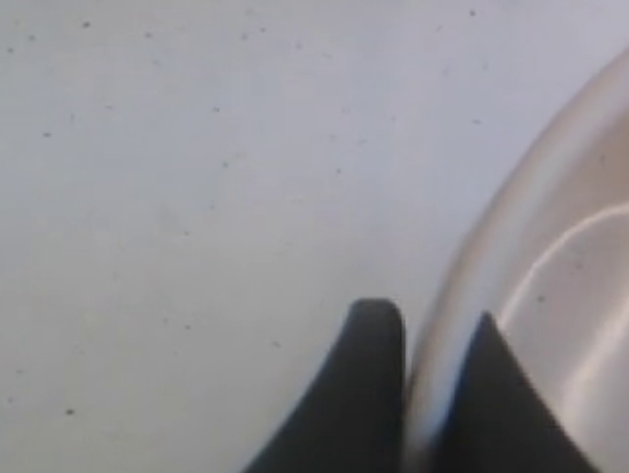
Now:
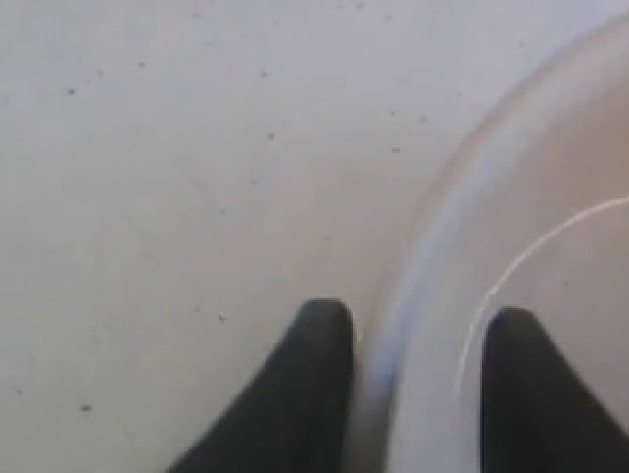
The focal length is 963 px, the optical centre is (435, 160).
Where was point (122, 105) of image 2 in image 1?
[93, 144]
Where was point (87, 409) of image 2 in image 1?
[71, 412]
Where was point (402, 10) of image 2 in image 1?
[337, 48]
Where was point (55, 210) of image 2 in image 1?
[38, 240]
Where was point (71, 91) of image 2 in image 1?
[48, 135]
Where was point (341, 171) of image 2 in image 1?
[291, 191]
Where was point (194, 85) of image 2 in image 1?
[156, 123]
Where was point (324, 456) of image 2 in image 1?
on the gripper
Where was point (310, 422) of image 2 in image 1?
on the gripper
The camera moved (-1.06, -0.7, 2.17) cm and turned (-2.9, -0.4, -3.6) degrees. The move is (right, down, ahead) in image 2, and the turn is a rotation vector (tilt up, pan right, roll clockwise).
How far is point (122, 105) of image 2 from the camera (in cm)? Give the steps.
Same point in image 1: (93, 144)
Lens distortion: small
Corrected for the turn = (93, 144) rotated by (2.9, 0.4, 3.6) degrees = (103, 74)
Shift in y = 74 - 105 = -31 px
Pixels from centre = 74 - 160 = -86 px
Depth = (focal length × move down - pixels from centre × move ahead) / shift = (963 × (-0.7) - (-86) × 2.17) / (-31) = (-674.1 - (-186.62)) / (-31) = -487.48 / (-31) = 15.7 cm
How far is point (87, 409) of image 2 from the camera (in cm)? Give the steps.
Same point in image 1: (71, 412)
Lens distortion: small
Corrected for the turn = (71, 412) rotated by (2.9, 0.4, 3.6) degrees = (69, 337)
Shift in y = 337 - 409 = -72 px
Pixels from centre = 337 - 160 = 177 px
Depth = (focal length × move down - pixels from centre × move ahead) / shift = (963 × (-0.7) - 177 × 2.17) / (-72) = (-674.1 - 384.09) / (-72) = -1058.19 / (-72) = 14.7 cm
